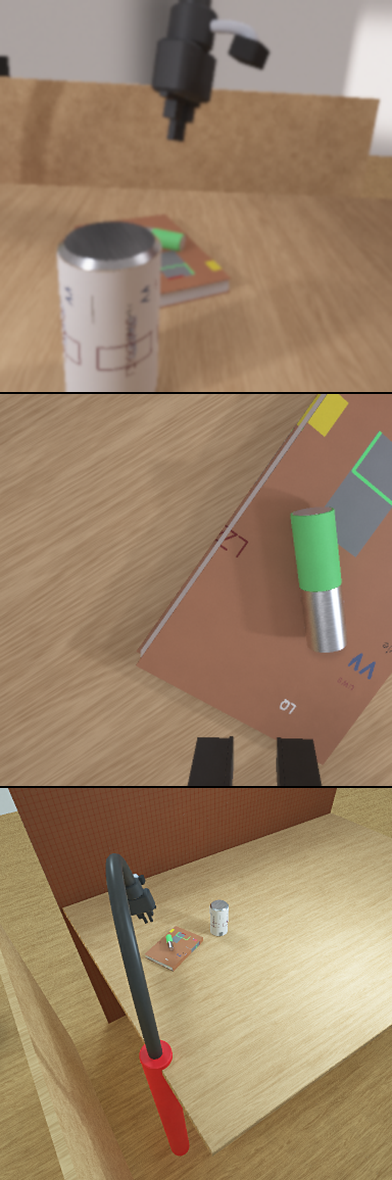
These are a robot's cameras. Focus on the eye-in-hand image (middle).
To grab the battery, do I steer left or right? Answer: right
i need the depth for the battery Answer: 21 cm
